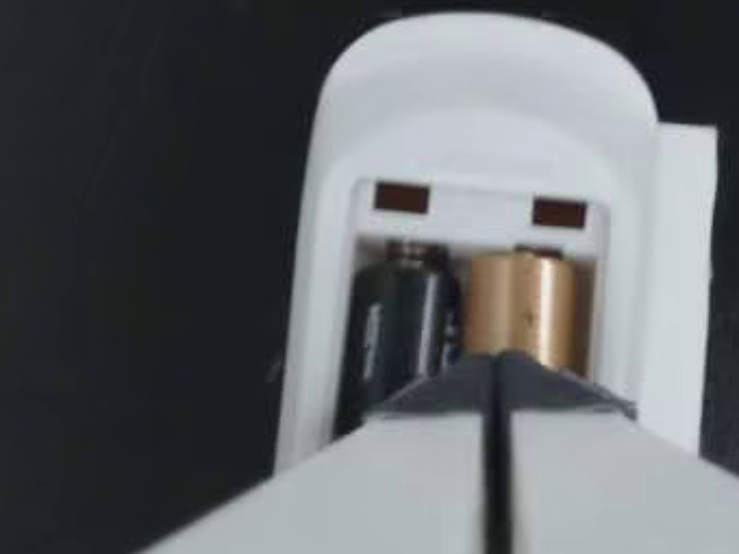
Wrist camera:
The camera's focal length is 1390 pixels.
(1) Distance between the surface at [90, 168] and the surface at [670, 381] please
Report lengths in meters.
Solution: 0.089
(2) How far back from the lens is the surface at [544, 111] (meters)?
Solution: 0.183
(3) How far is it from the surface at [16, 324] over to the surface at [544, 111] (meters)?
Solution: 0.080
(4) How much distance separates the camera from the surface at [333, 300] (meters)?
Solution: 0.178
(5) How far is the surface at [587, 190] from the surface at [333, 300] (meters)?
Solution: 0.036
